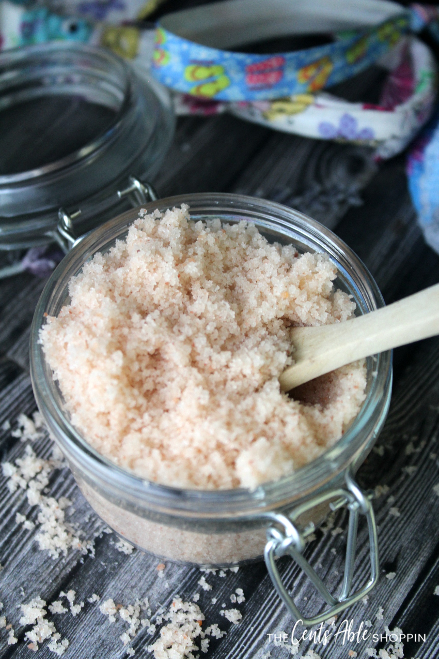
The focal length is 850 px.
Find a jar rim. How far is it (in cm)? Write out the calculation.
Position in the image: (217, 496)
Edges: (46, 417), (383, 304)
Size in pixels = sqrt((383 - 46)^2 + (417 - 304)^2) = 355 px
Actual size ≈ 9.7 cm
Distance = focal length * actual size / size in pixels = 850 * 9.7 / 355 = 23.2 cm
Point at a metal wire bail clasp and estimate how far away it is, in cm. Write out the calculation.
Position in the image: (298, 544)
Edges: (294, 618), (353, 480)
Size in pixels = sqrt((353 - 294)^2 + (618 - 480)^2) = 150 px
Actual size ≈ 3.9 cm
Distance = focal length * actual size / size in pixels = 850 * 3.9 / 150 = 22.1 cm
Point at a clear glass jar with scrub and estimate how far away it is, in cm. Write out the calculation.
Position in the image: (237, 507)
Edges: (175, 197), (293, 612)
Size in pixels = sqrt((293 - 175)^2 + (612 - 197)^2) = 431 px
Actual size ≈ 11.8 cm
Distance = focal length * actual size / size in pixels = 850 * 11.8 / 431 = 23.3 cm
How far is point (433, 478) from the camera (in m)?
0.276
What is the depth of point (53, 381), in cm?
23.9
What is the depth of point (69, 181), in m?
0.302
